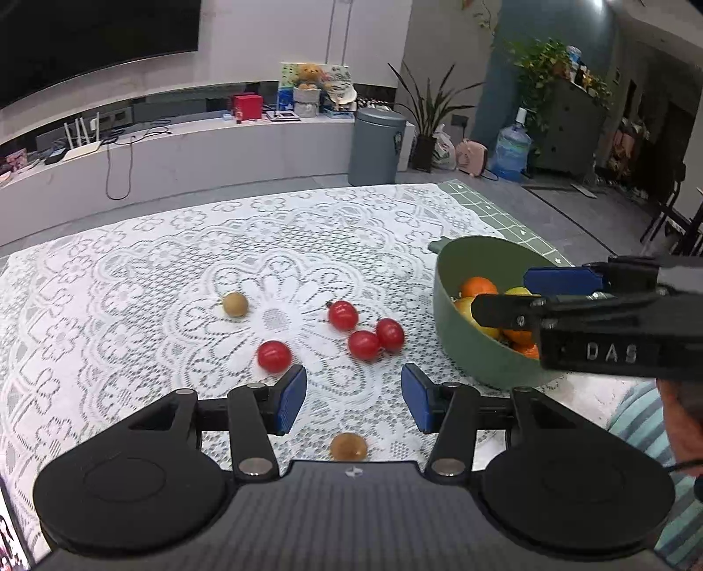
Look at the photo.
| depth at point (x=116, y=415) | 224 mm. |
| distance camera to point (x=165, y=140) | 1182 mm. |
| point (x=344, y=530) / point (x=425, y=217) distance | 569 mm. |
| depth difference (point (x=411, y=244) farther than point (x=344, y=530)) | 447 mm. |
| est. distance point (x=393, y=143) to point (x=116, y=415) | 1551 mm. |
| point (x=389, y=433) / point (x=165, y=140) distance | 1502 mm. |
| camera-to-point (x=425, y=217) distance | 569 mm. |
